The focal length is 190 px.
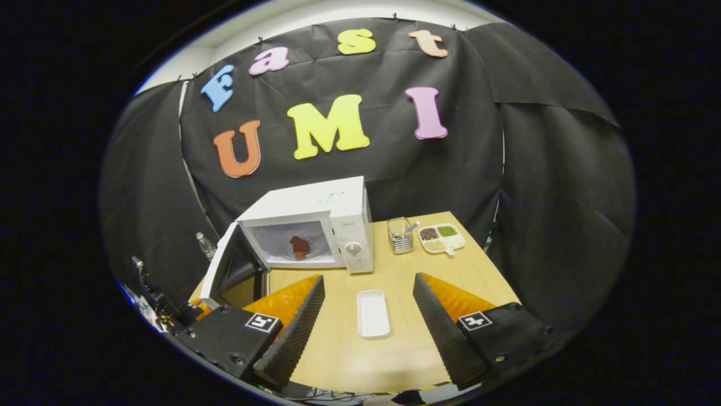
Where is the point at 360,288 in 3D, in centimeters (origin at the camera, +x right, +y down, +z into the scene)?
(-0.9, 26.3, 46.5)

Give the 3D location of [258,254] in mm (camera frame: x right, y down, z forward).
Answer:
(-369, 190, 536)

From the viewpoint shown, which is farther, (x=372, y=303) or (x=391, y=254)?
(x=391, y=254)

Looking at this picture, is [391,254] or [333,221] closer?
[333,221]

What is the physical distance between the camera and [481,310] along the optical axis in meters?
0.07

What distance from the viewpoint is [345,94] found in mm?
683

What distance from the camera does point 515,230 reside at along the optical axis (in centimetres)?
73.1

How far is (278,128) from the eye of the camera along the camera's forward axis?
70.8 centimetres

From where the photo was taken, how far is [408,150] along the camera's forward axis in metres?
0.78

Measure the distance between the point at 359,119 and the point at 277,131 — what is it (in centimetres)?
39.5

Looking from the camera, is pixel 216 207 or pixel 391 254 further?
pixel 216 207

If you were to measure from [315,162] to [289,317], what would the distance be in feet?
2.73

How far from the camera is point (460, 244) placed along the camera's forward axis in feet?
1.78

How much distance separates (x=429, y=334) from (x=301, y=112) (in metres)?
1.03

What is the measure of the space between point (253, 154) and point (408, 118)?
786 mm

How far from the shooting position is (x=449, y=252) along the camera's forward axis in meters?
0.52

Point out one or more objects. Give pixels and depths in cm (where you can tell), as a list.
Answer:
- food (299, 246): 60.8 cm
- microwave (315, 226)
- white tray (373, 314): 36.1 cm
- divided dish (441, 237): 60.1 cm
- wire-mesh holder (400, 235)

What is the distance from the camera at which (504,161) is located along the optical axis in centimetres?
74.0
